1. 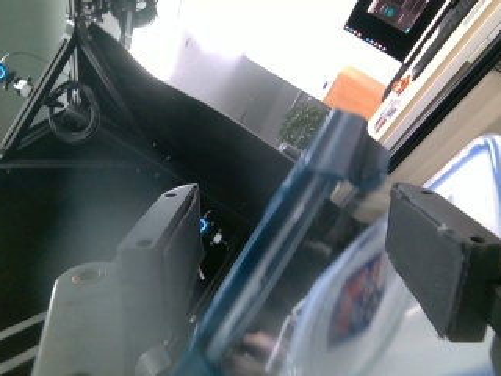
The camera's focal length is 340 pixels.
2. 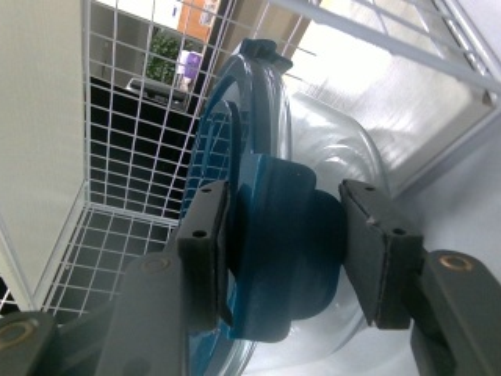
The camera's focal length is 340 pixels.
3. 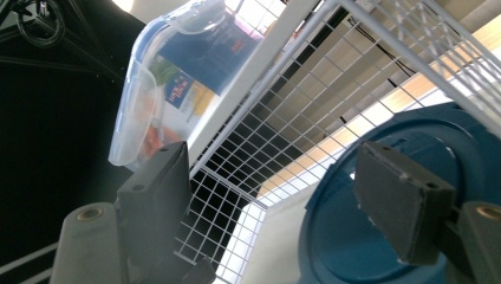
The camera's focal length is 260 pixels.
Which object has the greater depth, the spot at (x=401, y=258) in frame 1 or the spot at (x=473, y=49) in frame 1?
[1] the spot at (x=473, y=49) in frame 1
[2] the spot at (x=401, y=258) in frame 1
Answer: 1
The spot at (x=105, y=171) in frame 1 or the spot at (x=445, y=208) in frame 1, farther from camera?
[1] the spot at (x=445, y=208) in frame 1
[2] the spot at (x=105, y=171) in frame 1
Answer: 2
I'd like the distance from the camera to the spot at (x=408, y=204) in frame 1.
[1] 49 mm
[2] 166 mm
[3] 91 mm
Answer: 3
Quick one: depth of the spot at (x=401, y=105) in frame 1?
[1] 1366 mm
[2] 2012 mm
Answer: 1
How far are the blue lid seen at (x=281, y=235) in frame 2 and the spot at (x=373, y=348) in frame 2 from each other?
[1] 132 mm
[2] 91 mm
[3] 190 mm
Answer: 2
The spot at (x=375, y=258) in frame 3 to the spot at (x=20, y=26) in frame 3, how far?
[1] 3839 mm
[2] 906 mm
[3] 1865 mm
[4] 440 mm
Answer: 3
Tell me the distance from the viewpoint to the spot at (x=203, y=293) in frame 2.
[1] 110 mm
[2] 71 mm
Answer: 2
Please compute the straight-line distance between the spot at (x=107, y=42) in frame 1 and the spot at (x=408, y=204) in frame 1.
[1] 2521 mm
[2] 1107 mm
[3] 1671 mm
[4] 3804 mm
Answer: 3
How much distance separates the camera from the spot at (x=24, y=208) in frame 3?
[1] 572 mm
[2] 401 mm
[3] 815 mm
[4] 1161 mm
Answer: 4
